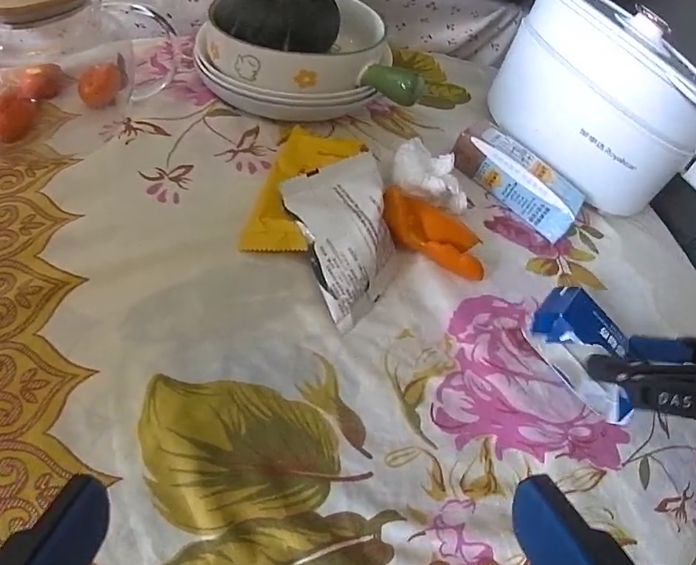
line length point <280, 100> to point <158, 415> (centimetres): 24.6
3D dist point <436, 77> to point <45, 135> (centimetres): 40.1
point <193, 257> z distance from camera (centimetres): 28.3
point <628, 125> depth (centimetres): 35.3
